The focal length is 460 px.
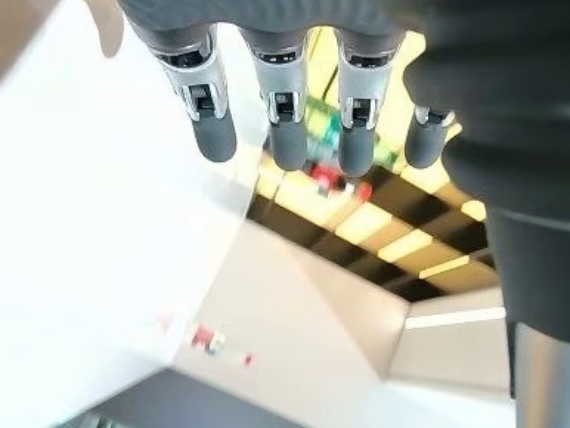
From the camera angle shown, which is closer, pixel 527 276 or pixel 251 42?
pixel 527 276

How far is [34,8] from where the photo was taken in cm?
11.8

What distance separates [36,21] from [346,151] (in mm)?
112

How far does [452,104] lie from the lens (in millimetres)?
65

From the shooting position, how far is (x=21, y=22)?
0.382 feet

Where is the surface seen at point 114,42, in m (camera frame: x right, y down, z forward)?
(-0.056, -0.056, 0.167)

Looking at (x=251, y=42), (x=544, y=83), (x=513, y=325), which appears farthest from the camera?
(x=251, y=42)

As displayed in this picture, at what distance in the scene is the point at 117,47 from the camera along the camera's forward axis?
0.561 feet

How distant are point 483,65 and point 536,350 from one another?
0.05 m

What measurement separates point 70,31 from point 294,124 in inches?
3.00

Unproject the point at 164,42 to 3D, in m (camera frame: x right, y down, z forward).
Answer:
(-0.027, -0.038, 0.111)

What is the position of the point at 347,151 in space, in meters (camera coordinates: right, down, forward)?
(0.026, -0.025, 0.191)

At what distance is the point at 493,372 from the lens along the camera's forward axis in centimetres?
92.6

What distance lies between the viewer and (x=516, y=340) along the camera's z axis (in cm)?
8.1

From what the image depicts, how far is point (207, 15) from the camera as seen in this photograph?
0.10 meters

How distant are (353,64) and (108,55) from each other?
83mm

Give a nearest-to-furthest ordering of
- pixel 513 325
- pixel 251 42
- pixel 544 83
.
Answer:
1. pixel 544 83
2. pixel 513 325
3. pixel 251 42

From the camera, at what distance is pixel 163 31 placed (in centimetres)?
10.6

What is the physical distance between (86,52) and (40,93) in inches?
0.81

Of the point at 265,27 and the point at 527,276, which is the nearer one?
the point at 527,276

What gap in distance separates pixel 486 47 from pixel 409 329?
4.579 feet

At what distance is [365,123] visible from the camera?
0.18 meters

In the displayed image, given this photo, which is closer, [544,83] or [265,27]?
[544,83]
